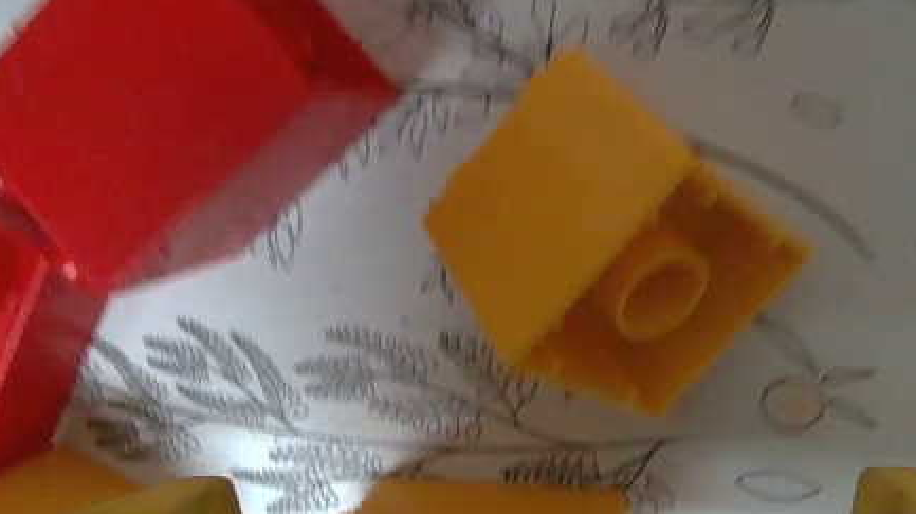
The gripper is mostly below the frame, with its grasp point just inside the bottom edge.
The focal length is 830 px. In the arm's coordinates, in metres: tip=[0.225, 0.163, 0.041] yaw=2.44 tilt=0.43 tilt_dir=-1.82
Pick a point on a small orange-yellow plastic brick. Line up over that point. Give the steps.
Small orange-yellow plastic brick: pixel (608, 261)
Spot straight below the gripper: (585, 422)
Gap right in the picture ≈ 0.007 m
Gap up in the picture ≈ 0.028 m
Picture right, in the arm's axes = (cos(yaw), sin(yaw)) = (cos(2.44), sin(2.44)) = (-0.764, 0.645)
Picture up, in the arm's axes = (-sin(yaw), cos(yaw)) = (-0.645, -0.764)
Move = gap right × picture right + gap up × picture up = 0.007 × (-0.764, 0.645) + 0.028 × (-0.645, -0.764) = (-0.023, -0.017) m
Target = tip + move = (0.225, 0.163) + (-0.023, -0.017) = (0.202, 0.146) m
Length of the move = √((-0.023)² + (-0.017)²) = 0.029 m
Lined up to begin with (within 0.02 m)? 0.029 ≥ 0.02, so no
